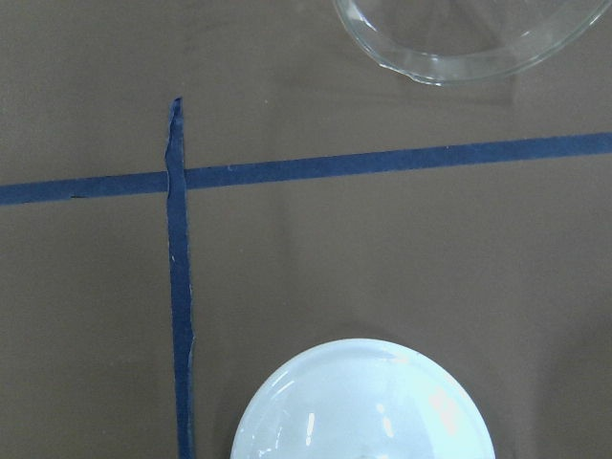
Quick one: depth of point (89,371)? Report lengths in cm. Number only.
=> 20.2
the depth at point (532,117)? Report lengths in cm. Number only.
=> 20.8
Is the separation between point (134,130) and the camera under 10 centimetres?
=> No.
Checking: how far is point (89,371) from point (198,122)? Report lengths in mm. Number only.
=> 126
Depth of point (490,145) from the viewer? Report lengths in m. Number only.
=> 0.207
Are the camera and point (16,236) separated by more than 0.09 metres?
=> Yes.
